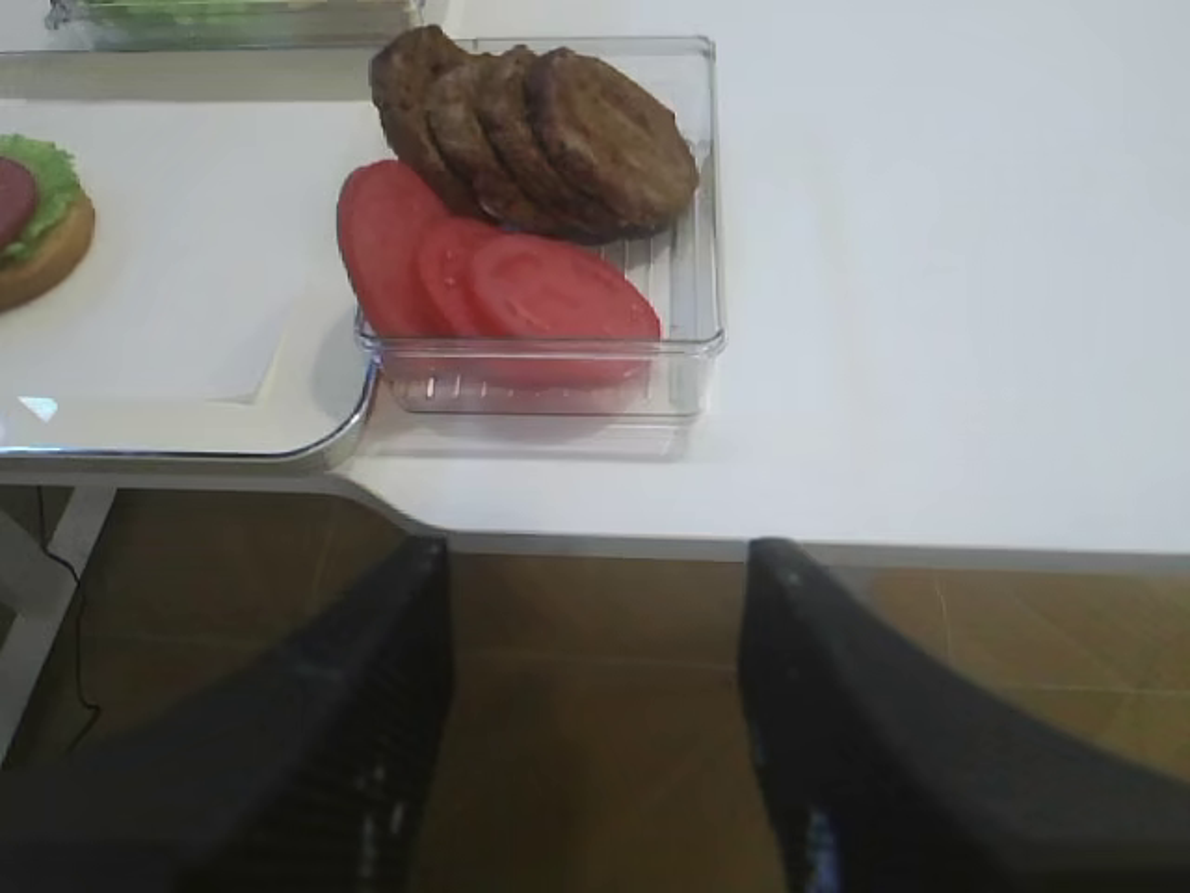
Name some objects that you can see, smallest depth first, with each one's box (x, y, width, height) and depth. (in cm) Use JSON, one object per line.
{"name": "red tomato slice", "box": [338, 160, 112, 177], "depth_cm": 33.8}
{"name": "red tomato slice", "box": [470, 234, 190, 106], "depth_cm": 34.7}
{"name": "red tomato slice", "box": [416, 218, 86, 119], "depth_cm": 34.8}
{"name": "brown burger patty", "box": [426, 56, 141, 178], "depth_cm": 36.9}
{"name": "brown burger patty", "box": [476, 47, 149, 195], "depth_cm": 37.3}
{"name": "brown burger patty", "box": [370, 26, 110, 190], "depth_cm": 37.3}
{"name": "brown burger patty", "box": [524, 48, 175, 183], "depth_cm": 38.9}
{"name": "silver metal tray", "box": [0, 48, 385, 421], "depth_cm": 39.4}
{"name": "clear plastic container", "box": [357, 37, 368, 383], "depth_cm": 40.2}
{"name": "bread bun", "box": [0, 193, 97, 118], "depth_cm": 40.3}
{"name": "green lettuce leaf", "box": [0, 134, 82, 128], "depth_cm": 41.8}

